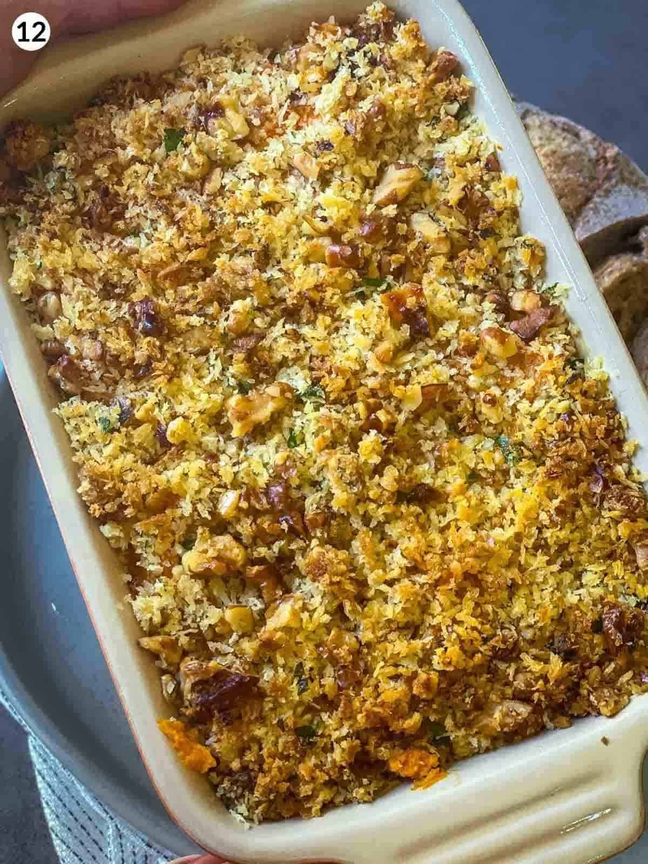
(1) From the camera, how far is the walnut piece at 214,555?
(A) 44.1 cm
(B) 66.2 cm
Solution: (A) 44.1 cm
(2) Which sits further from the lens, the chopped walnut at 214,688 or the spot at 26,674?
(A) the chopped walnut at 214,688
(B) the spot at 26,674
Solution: (B) the spot at 26,674
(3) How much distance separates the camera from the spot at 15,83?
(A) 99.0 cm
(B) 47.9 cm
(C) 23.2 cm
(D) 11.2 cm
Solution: (B) 47.9 cm
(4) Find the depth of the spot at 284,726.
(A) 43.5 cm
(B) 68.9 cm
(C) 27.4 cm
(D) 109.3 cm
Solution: (A) 43.5 cm
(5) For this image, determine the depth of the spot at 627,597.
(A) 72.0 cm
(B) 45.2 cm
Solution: (B) 45.2 cm
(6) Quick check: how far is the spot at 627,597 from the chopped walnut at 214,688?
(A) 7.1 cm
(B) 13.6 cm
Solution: (B) 13.6 cm
